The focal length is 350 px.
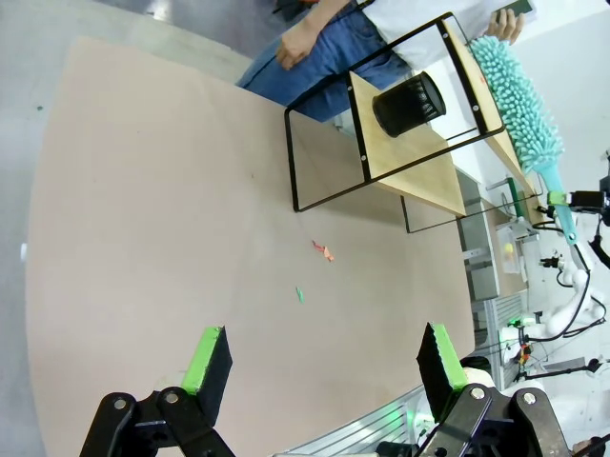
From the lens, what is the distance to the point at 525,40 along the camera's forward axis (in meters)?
1.782

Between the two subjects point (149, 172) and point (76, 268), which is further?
point (149, 172)

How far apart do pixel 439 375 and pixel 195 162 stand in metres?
0.446

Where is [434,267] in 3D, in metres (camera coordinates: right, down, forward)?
(0.368, 0.096, 0.937)

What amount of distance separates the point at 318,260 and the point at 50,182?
17.32 inches

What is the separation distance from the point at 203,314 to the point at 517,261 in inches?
97.61

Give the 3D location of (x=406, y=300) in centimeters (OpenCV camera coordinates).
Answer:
(23.9, 15.8, 78.2)

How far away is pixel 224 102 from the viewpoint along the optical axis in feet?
1.758

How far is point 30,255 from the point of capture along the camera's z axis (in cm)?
28.8

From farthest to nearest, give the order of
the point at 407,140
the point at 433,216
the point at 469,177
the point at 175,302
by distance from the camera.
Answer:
the point at 469,177 > the point at 433,216 > the point at 407,140 > the point at 175,302

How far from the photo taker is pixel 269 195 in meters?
0.558

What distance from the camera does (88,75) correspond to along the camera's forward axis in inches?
14.59

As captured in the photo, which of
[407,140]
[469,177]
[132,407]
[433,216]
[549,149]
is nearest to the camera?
[132,407]

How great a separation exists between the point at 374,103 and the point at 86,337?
54.6 centimetres

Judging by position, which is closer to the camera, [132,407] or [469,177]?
[132,407]

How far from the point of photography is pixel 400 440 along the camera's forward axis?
86.9 centimetres

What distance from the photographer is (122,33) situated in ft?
3.835

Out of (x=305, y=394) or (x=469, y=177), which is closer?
(x=305, y=394)

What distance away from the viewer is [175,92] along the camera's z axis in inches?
18.50

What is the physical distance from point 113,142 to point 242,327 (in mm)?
303

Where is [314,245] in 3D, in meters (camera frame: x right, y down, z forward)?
(0.016, 0.020, 0.606)

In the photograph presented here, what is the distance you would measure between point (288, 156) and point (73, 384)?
1.625 feet

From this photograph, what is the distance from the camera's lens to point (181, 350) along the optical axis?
390mm
